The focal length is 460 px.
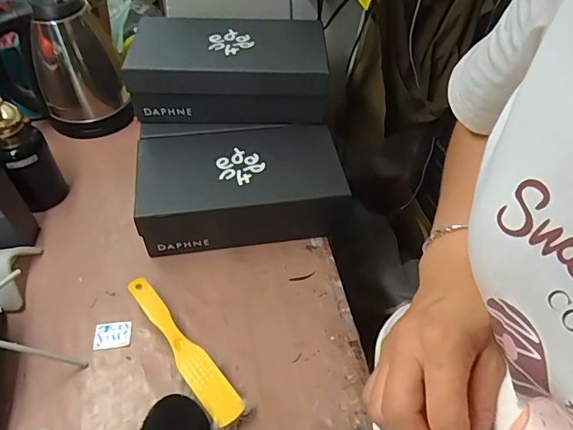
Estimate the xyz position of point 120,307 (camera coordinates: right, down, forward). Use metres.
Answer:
(-0.225, 0.125, 0.625)

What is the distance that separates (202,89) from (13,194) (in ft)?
0.978

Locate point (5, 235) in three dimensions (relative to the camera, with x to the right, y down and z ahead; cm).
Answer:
(-39.3, 2.9, 64.7)

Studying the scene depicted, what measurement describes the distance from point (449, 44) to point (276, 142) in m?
0.408

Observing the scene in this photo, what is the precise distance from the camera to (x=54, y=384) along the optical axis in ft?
1.828

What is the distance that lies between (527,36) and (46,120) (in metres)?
0.804

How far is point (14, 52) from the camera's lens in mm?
751

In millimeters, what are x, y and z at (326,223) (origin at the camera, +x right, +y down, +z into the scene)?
(97, 22, 1122)

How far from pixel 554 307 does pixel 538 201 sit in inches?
1.99

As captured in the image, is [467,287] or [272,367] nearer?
[467,287]

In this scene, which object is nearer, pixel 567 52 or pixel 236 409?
pixel 567 52

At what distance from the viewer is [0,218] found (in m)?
0.622

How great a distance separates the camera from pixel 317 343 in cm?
59.6

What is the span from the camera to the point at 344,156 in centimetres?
102.4

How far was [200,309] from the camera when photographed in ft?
2.053

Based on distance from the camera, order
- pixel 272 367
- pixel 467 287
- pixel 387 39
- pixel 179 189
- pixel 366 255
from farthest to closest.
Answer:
pixel 366 255
pixel 387 39
pixel 179 189
pixel 272 367
pixel 467 287

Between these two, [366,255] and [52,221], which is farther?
[366,255]

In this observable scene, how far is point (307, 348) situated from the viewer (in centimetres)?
59.2

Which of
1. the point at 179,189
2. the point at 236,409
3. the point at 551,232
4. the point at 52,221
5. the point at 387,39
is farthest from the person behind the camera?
the point at 387,39

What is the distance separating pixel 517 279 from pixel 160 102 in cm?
59.2

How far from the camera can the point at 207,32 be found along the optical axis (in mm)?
734

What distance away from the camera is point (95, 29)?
766mm

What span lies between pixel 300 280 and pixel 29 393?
0.365 m
